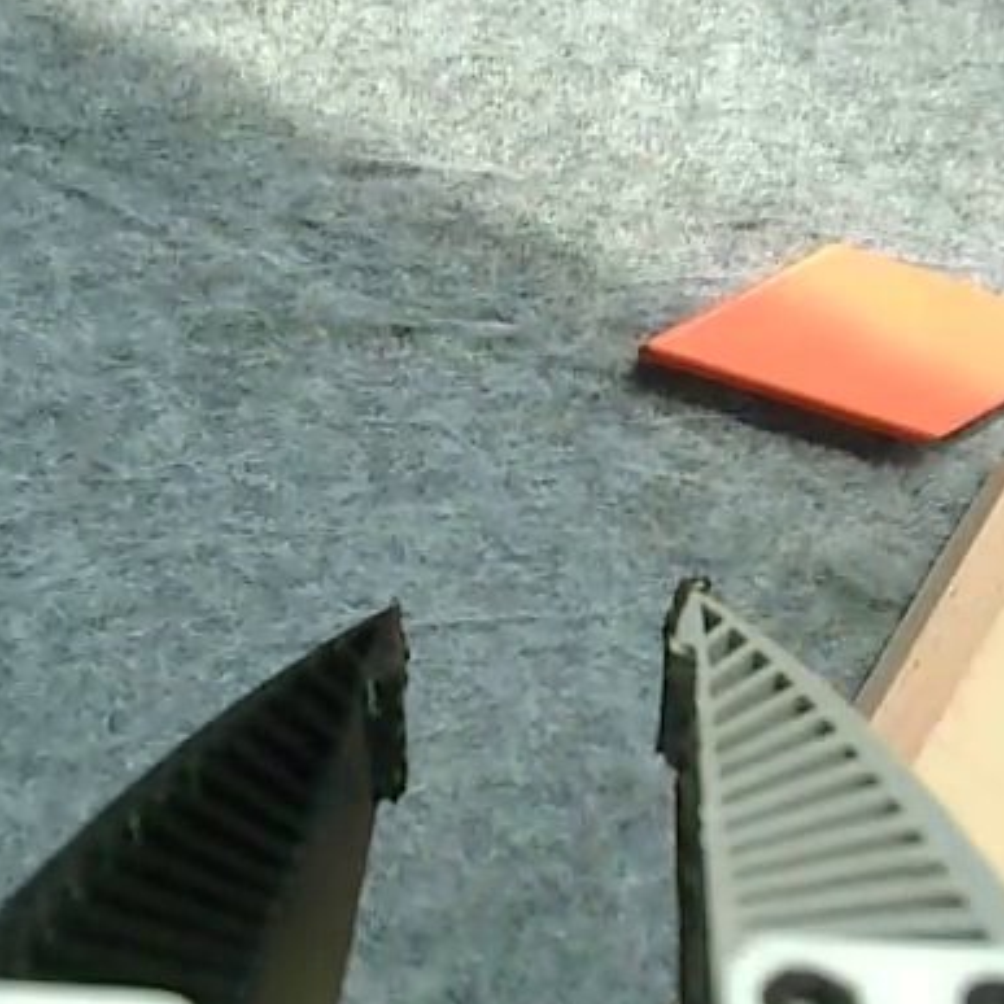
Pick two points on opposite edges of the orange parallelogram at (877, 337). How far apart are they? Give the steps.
Physical size ≈ 2.6 cm
Edge pixels: (851, 423), (901, 262)
Apparent size = √((901 - 851)² + (423 - 262)²) = 169 px
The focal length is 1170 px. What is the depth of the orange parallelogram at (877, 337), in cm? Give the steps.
Distance = focal length · physical size / apparent size = 1170 · 2.6 / 169 = 18.0 cm
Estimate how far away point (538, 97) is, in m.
0.189
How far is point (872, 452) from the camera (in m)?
0.191
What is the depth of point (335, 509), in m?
0.183
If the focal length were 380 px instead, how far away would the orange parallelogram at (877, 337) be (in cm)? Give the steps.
Distance = focal length · physical size / apparent size = 380 · 2.6 / 169 = 5.8 cm
